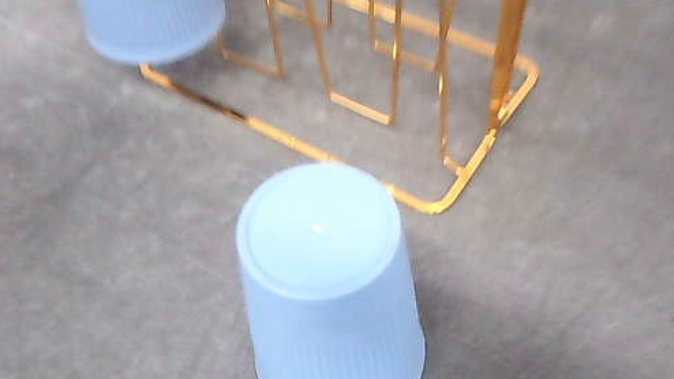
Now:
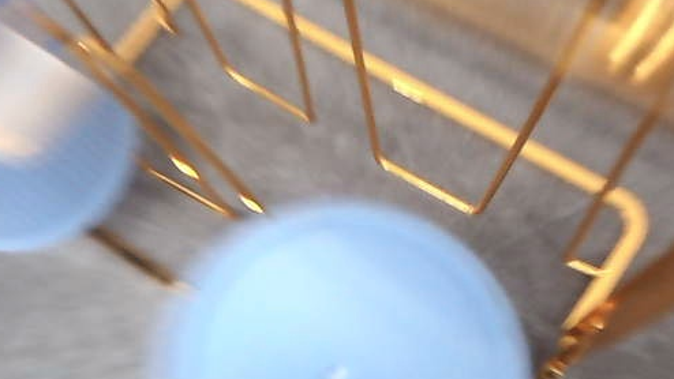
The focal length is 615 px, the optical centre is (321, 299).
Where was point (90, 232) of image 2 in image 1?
[175, 88]
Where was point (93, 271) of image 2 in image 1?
[177, 109]
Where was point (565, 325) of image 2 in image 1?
[496, 121]
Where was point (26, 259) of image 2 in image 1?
[128, 104]
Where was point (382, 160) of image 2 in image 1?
[375, 43]
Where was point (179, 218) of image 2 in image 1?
[238, 79]
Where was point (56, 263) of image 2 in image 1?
[150, 106]
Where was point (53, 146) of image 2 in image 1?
out of view
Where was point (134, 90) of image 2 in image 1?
hidden
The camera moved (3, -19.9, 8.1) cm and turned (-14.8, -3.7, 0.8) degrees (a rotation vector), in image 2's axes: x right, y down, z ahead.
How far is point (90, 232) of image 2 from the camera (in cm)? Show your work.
In image 1: (175, 88)
Lens distortion: small
With the camera's turn undone = (175, 88) rotated by (14.8, 3.7, -0.8) degrees = (195, -105)
Parallax in y = -105 - 232 = -337 px
Pixels from centre = -105 - 299 = -404 px
Depth = (focal length * move down - pixels from centre * move ahead) / parallax = (615 * (-19.9) - (-404) * 8.1) / (-337) = (-12238.5 - (-3272.4)) / (-337) = -8966.1 / (-337) = 26.6 cm
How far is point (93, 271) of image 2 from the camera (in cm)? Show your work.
In image 1: (177, 109)
Lens distortion: small
With the camera's turn undone = (177, 109) rotated by (14.8, 3.7, -0.8) degrees = (199, -78)
Parallax in y = -78 - 271 = -349 px
Pixels from centre = -78 - 299 = -377 px
Depth = (focal length * move down - pixels from centre * move ahead) / parallax = (615 * (-19.9) - (-377) * 8.1) / (-349) = (-12238.5 - (-3053.7)) / (-349) = -9184.8 / (-349) = 26.3 cm
